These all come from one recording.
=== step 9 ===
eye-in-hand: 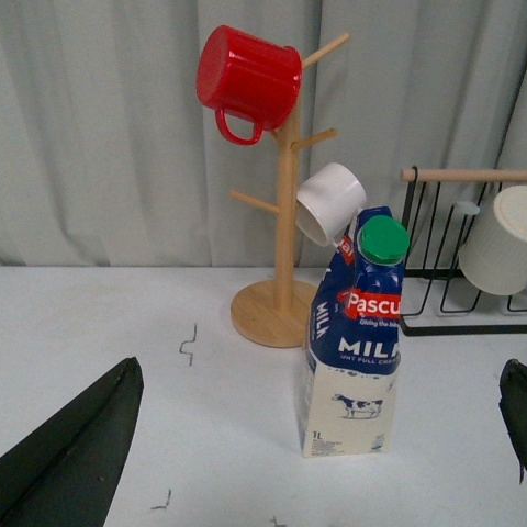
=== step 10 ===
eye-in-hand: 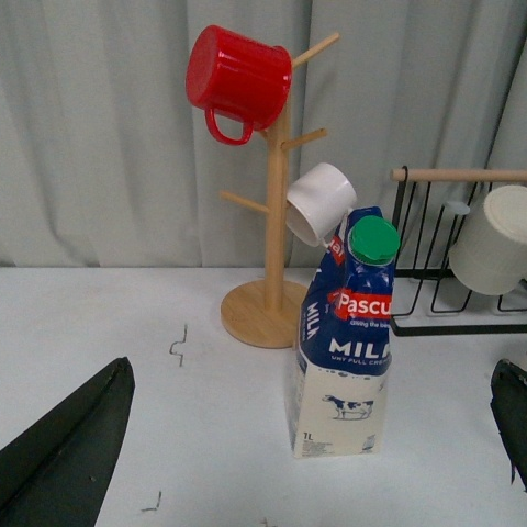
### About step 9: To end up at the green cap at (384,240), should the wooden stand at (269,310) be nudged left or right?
right

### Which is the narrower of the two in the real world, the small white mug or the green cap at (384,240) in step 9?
green cap

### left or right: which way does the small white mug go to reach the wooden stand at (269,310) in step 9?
left

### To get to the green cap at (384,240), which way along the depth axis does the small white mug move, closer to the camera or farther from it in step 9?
closer

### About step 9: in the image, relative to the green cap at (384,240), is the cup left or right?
left

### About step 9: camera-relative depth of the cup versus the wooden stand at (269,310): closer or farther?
closer

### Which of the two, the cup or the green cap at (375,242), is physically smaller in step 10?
green cap

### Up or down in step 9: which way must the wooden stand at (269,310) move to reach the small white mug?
up

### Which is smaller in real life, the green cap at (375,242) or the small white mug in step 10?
green cap

